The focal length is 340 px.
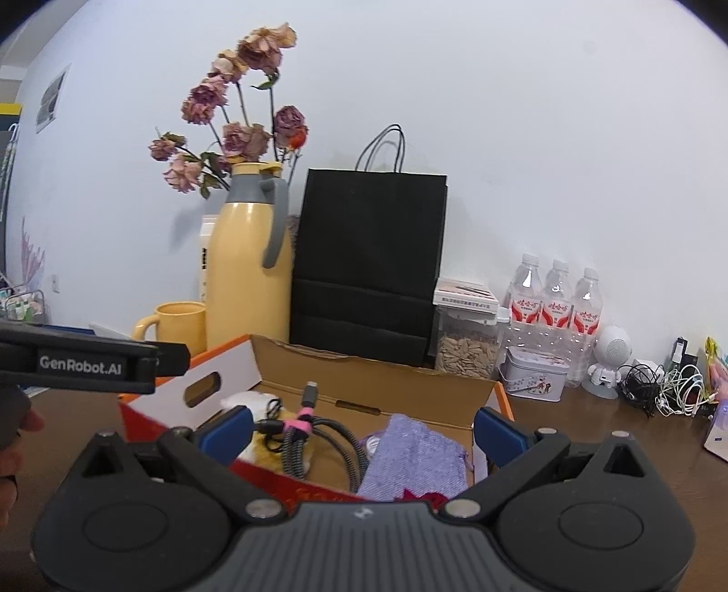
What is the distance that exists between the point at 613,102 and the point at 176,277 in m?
1.141

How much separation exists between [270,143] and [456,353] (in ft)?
1.608

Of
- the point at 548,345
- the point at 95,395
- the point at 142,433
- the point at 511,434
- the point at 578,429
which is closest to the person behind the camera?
the point at 511,434

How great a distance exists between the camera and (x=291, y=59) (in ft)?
2.130

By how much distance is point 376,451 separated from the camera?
0.929 feet

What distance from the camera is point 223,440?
0.100m

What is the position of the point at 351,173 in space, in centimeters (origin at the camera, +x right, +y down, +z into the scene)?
(-2.1, -21.1, 55.9)

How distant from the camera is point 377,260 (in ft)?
1.824

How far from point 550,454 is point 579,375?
589 millimetres

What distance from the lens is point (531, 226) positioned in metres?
0.574

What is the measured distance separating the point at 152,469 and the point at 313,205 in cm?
55.1

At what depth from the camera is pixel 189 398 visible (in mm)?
312

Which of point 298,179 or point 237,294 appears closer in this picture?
point 237,294

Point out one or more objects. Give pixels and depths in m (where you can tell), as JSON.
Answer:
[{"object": "purple knitted pouch", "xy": [414, 460], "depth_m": 0.282}, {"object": "seed jar", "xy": [464, 351], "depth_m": 0.512}, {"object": "pink tie", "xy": [299, 424]}]

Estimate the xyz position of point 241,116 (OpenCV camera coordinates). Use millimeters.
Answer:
(-293, -442, 702)

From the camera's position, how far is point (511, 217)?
1.913ft

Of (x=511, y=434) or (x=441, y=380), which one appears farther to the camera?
(x=441, y=380)

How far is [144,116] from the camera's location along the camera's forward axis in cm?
79.8
